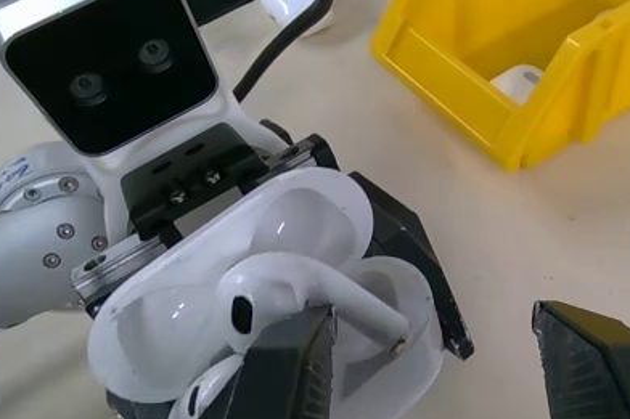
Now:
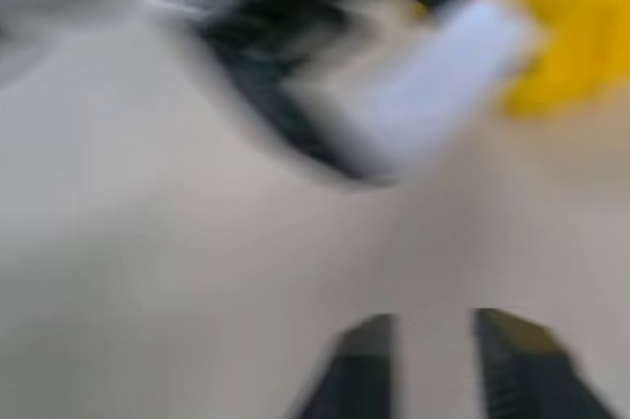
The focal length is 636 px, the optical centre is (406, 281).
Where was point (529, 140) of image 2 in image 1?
[525, 190]
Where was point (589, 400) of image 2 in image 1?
on the gripper
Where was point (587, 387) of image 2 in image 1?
on the gripper
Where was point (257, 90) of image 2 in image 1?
hidden
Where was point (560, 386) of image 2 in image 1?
on the gripper
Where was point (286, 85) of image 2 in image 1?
hidden
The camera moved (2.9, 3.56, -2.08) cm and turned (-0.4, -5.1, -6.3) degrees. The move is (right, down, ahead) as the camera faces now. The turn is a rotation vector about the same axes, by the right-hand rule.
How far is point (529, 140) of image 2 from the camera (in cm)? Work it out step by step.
Same point in image 1: (525, 190)
Lens distortion: small
With the camera's turn undone = (525, 190) rotated by (0.4, 5.1, 6.3) degrees = (595, 201)
Disparity in x = 595 - 529 = 66 px
Pixels from centre = 595 - 406 = 189 px
Depth = (focal length * move right - pixels from centre * move ahead) / disparity = (636 * 2.9 - 189 * (-2.08)) / 66 = (1844.4 - (-393.12)) / 66 = 2237.52 / 66 = 33.9 cm
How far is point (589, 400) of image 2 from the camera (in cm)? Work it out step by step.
Same point in image 1: it moves with the camera, so can't triangulate
Estimated depth ≈ 7.2 cm
